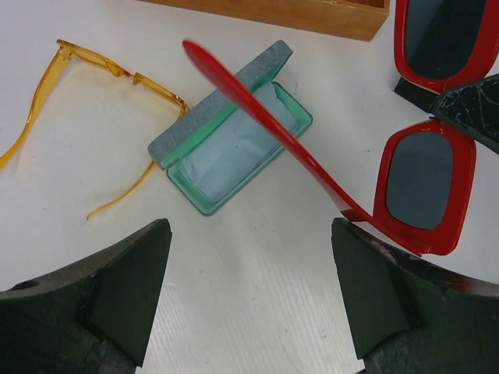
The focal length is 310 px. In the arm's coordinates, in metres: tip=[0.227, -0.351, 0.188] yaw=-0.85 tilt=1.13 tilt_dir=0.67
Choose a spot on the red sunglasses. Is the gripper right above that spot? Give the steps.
Red sunglasses: at (421, 180)
Going straight down, the gripper lands at: (233, 246)
Gap right in the picture ~ 0.086 m
Gap up in the picture ~ 0.022 m
Picture right, in the arm's axes = (cos(yaw), sin(yaw)) = (cos(-0.85), sin(-0.85)) = (0.660, -0.751)
Picture up, in the arm's axes = (-sin(yaw), cos(yaw)) = (0.751, 0.660)
Move = gap right * picture right + gap up * picture up = 0.086 * (0.660, -0.751) + 0.022 * (0.751, 0.660) = (0.073, -0.050) m
Target = tip + move = (0.227, -0.351) + (0.073, -0.050) = (0.300, -0.401) m
Length of the move = sqrt(0.073**2 + (-0.050)**2) = 0.088 m
Lined up (within 0.02 m)? 0.088 >= 0.02, so no
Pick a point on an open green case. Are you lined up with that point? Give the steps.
Open green case: at (234, 148)
Going straight down, the gripper lands at: (233, 246)
Gap right in the picture ~ 0.001 m
Gap up in the picture ~ 0.104 m
Picture right, in the arm's axes = (cos(yaw), sin(yaw)) = (cos(-0.85), sin(-0.85)) = (0.660, -0.751)
Picture up, in the arm's axes = (-sin(yaw), cos(yaw)) = (0.751, 0.660)
Move = gap right * picture right + gap up * picture up = 0.001 * (0.660, -0.751) + 0.104 * (0.751, 0.660) = (0.079, 0.068) m
Target = tip + move = (0.227, -0.351) + (0.079, 0.068) = (0.306, -0.283) m
Length of the move = sqrt(0.079**2 + 0.068**2) = 0.104 m
Lined up (within 0.02 m)? 0.104 >= 0.02, so no
